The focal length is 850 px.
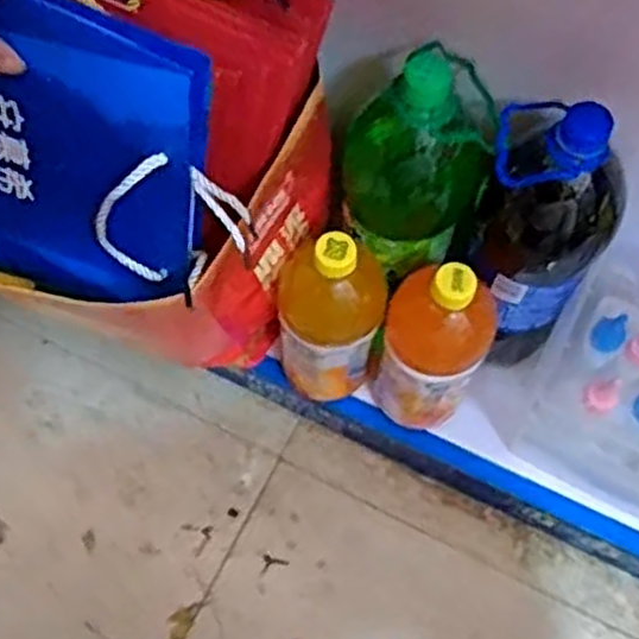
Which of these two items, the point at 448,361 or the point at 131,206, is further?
the point at 448,361

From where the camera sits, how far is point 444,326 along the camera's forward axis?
2.086 ft

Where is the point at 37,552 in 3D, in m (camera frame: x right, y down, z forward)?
(-0.267, 0.221, 0.809)

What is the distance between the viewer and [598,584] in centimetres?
80.8

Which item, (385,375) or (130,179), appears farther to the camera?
(385,375)

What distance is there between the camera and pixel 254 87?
0.48m

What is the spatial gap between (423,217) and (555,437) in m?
0.25

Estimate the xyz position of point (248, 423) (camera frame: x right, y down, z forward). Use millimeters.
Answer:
(-71, 104, 853)

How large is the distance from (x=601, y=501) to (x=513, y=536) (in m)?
0.10

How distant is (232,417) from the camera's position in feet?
2.80

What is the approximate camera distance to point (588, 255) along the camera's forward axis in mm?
606

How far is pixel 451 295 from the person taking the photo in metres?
0.59

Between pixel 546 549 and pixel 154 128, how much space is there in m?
0.58

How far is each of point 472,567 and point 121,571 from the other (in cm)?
33.4

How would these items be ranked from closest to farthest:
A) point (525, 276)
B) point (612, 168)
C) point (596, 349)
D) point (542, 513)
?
point (612, 168), point (525, 276), point (596, 349), point (542, 513)

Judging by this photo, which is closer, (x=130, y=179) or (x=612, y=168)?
(x=130, y=179)

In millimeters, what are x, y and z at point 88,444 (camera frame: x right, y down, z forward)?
(-229, 124, 847)

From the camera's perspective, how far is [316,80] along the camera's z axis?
0.52 metres

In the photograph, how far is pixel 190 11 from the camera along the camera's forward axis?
48.9 cm

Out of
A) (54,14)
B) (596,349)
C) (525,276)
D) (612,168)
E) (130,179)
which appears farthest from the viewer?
(596,349)

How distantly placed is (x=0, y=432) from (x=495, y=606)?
20.31 inches

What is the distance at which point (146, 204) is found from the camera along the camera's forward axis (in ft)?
1.58

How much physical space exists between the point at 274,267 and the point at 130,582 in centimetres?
35.9
